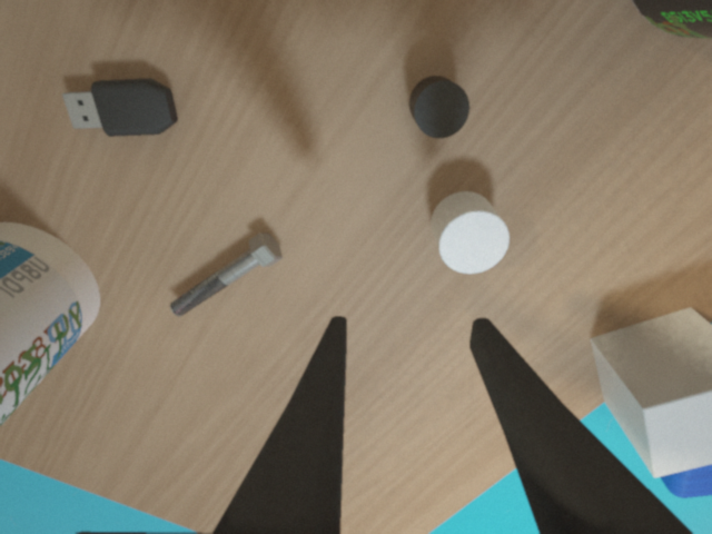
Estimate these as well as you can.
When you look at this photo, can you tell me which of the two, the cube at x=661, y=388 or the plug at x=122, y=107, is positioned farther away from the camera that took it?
The cube
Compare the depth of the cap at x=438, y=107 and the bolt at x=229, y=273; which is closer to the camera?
The cap
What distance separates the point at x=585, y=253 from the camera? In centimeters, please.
19.0 centimetres
